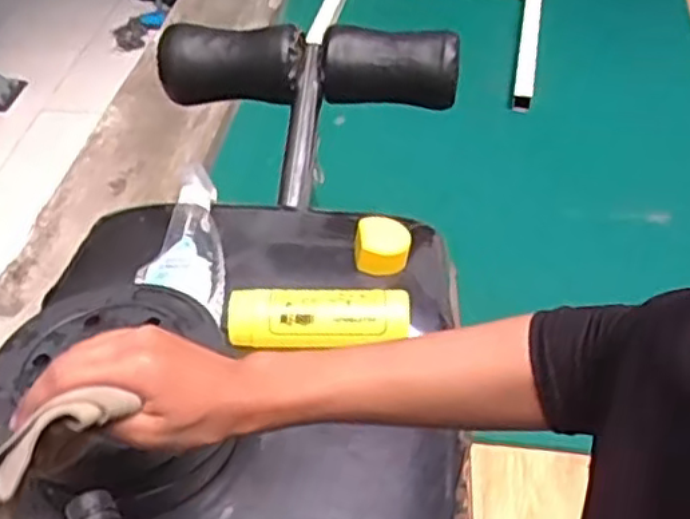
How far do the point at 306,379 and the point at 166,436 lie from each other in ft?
0.270

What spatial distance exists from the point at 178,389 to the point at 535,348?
0.191m

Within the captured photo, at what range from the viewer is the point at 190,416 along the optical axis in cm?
43.5

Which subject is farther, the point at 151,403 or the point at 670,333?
the point at 151,403

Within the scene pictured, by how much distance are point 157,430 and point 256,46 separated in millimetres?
989

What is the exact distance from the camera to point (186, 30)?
51.99 inches

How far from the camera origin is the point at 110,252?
0.955m

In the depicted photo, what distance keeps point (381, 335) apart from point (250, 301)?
134 millimetres

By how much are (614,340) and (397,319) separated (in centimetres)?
41.5

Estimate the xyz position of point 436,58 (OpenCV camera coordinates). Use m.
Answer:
(0.143, -0.310, 1.263)

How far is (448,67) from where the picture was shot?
4.203ft

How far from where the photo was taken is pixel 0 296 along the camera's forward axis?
169.0 centimetres

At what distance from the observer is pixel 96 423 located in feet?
1.301

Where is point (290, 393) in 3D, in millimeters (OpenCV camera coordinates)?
(-30, 76, 448)

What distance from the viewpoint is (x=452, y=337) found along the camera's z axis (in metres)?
0.439

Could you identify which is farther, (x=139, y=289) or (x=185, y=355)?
(x=139, y=289)

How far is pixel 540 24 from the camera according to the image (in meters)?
2.122

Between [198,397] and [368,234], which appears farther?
[368,234]

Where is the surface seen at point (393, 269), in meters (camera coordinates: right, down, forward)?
(0.054, 0.012, 0.882)

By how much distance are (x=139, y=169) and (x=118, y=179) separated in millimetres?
80

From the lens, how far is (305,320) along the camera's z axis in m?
0.788

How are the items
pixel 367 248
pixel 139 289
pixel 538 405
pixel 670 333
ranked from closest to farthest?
pixel 670 333
pixel 538 405
pixel 139 289
pixel 367 248

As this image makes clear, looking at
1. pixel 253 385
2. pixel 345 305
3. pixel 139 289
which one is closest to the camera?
pixel 253 385
